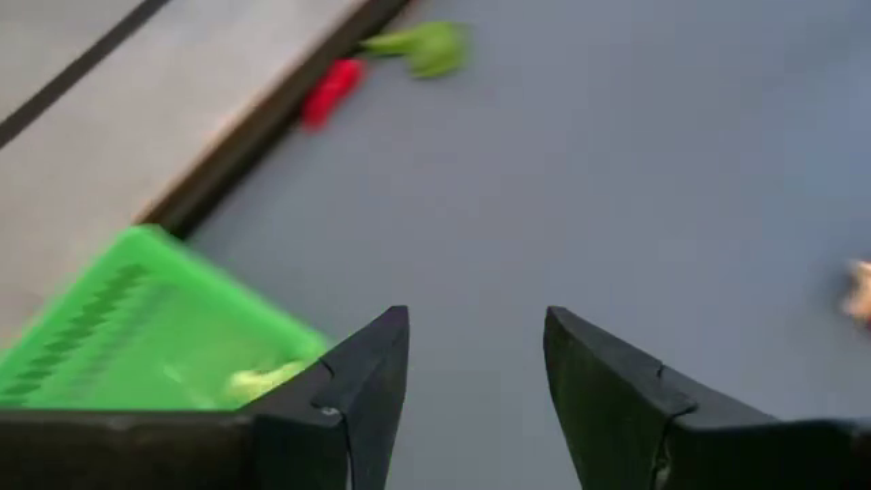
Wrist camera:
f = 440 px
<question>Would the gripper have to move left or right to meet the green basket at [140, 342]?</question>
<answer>Left</answer>
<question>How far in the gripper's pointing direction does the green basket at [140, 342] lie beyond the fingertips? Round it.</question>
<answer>10 cm</answer>
